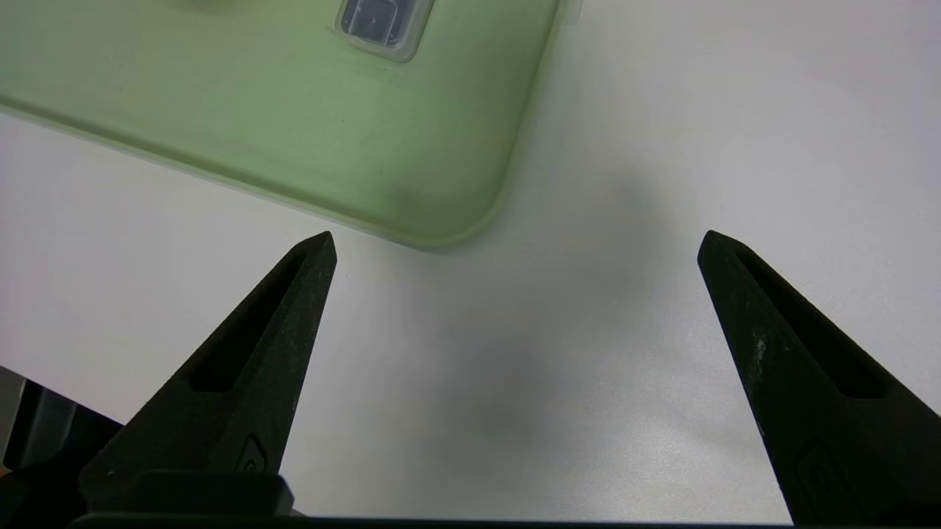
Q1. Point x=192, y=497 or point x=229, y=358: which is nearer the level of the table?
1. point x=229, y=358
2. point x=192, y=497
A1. 1.

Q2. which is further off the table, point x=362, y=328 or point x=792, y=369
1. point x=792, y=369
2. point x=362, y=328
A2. 1.

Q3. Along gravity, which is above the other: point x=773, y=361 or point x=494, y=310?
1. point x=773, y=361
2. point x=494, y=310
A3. 1.

